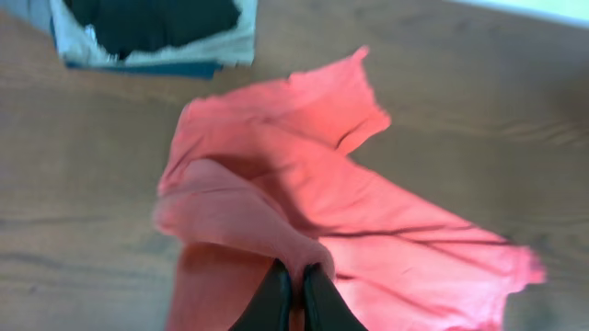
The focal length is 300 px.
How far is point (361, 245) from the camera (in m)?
0.46
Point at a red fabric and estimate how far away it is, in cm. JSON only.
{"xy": [304, 113], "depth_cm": 50.1}
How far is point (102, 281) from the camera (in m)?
0.37
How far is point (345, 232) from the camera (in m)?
0.46
